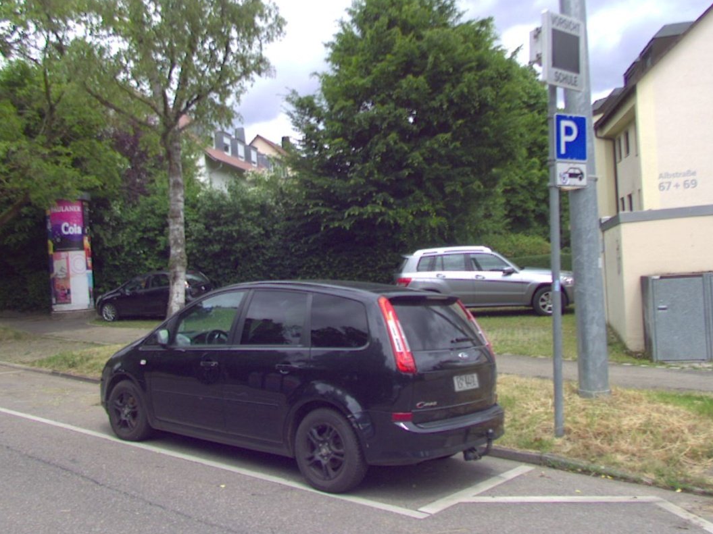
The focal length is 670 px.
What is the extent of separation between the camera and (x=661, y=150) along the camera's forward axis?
26.2m

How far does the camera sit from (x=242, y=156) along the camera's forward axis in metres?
45.6

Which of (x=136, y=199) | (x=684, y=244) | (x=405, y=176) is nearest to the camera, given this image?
(x=684, y=244)

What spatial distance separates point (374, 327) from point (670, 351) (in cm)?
688

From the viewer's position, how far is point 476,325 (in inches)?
230

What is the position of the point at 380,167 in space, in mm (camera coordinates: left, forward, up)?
(-733, 22676, 3201)

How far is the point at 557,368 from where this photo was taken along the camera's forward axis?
20.8 feet

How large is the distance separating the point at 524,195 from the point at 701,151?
84.8 ft

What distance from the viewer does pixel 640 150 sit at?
2622 centimetres

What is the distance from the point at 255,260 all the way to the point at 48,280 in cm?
816

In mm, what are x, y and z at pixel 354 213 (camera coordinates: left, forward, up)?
(127, 22057, 1689)

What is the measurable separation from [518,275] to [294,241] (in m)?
9.81

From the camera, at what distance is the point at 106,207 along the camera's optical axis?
2437cm

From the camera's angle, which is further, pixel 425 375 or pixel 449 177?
pixel 449 177

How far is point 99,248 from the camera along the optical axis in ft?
79.7

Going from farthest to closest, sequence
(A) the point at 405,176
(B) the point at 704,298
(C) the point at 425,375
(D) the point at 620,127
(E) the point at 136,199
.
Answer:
1. (D) the point at 620,127
2. (E) the point at 136,199
3. (A) the point at 405,176
4. (B) the point at 704,298
5. (C) the point at 425,375

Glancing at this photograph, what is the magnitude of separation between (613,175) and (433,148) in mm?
14341

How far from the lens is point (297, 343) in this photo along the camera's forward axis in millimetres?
5164

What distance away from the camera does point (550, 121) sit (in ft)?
21.0

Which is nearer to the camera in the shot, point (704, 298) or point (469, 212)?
point (704, 298)

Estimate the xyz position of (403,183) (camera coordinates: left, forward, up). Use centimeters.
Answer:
(-152, 2339, 277)

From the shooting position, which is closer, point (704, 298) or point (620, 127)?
point (704, 298)

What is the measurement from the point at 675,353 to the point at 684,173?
58.7 feet
